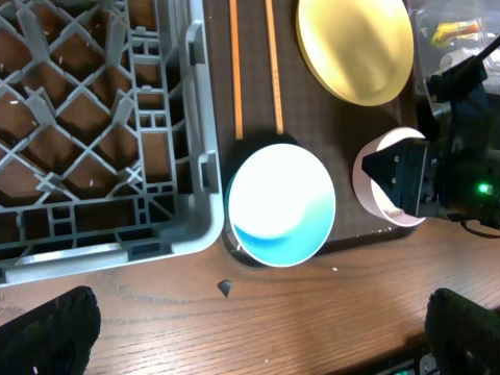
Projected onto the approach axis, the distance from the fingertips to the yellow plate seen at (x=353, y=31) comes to 40.6 cm.
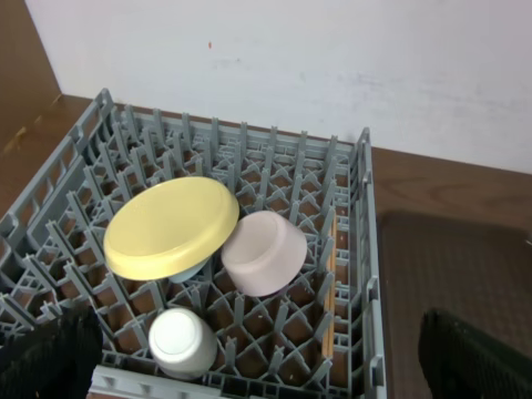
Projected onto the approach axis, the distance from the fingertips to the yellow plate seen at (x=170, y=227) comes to 31.0 cm.
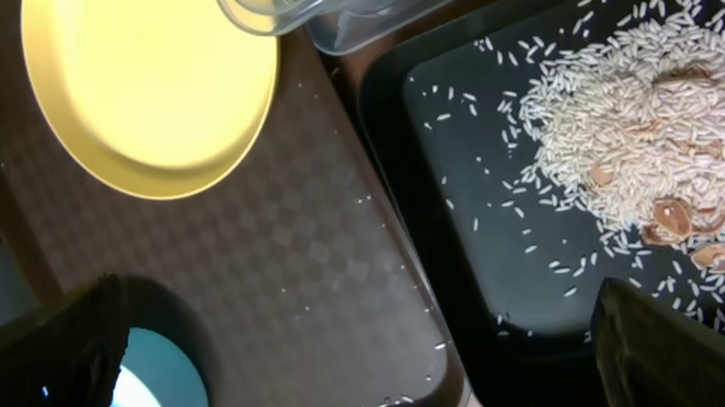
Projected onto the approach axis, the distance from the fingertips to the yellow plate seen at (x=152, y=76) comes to 22.1 cm.
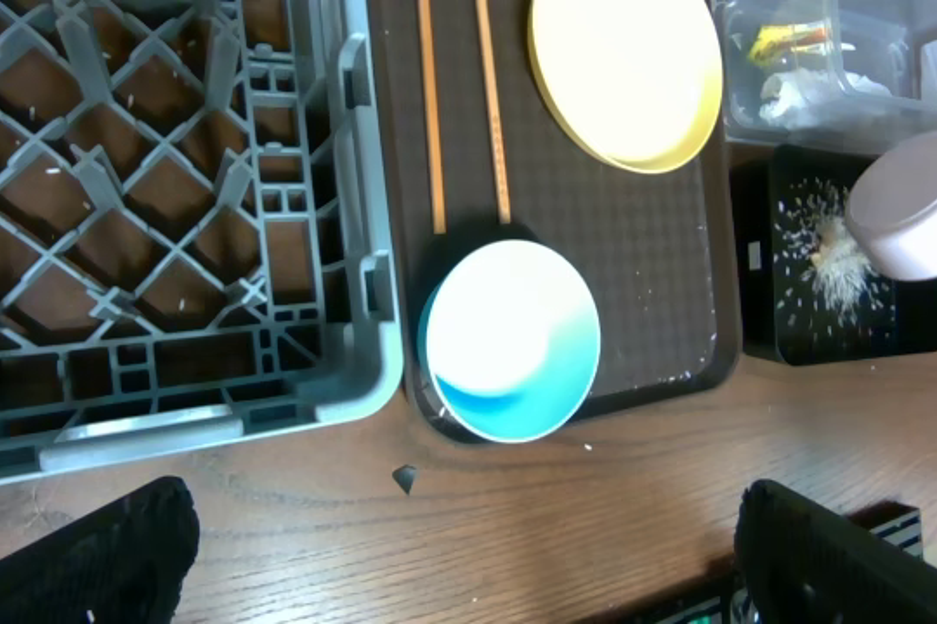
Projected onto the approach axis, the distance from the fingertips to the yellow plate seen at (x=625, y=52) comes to 40.9 cm.
